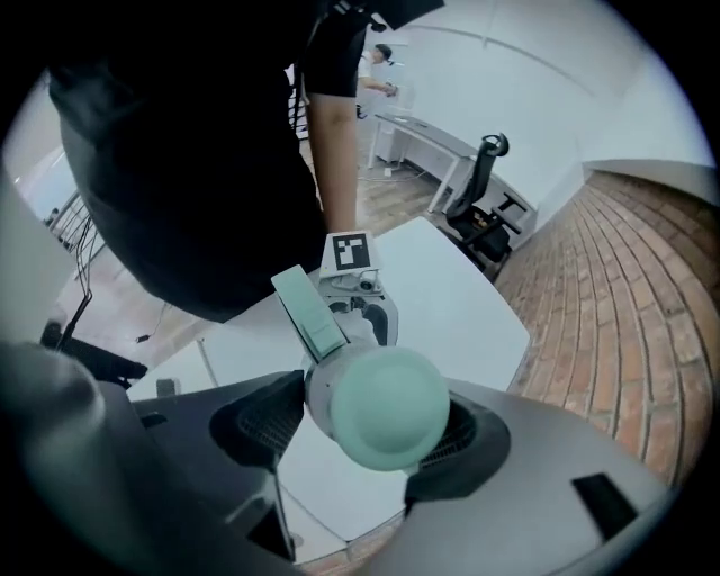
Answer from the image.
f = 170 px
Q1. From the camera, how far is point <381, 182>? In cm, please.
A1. 194.7

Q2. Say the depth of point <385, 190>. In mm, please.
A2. 1876

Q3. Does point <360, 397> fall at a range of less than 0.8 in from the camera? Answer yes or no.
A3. no

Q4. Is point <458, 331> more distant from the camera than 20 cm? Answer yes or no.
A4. yes

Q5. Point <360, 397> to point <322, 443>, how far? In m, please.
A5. 0.353

